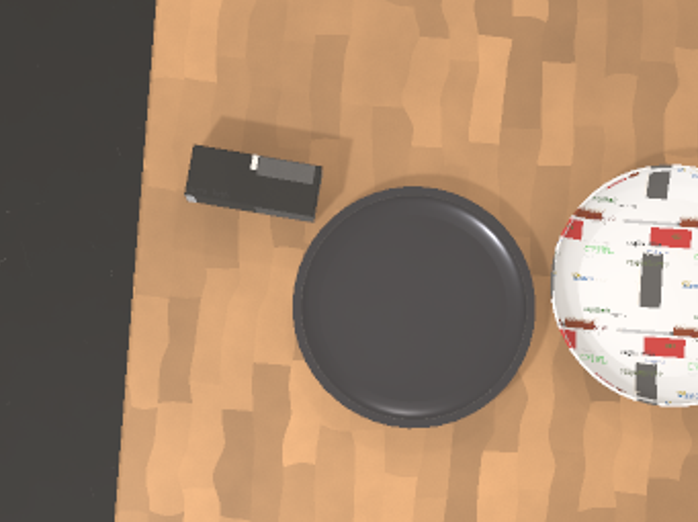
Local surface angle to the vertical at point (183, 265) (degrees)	90 degrees
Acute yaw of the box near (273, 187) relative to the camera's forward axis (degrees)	85 degrees
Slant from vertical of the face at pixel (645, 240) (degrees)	90 degrees
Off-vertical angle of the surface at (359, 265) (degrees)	90 degrees
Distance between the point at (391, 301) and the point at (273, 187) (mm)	90 millimetres
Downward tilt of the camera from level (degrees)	82 degrees
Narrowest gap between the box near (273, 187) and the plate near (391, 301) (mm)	6 millimetres
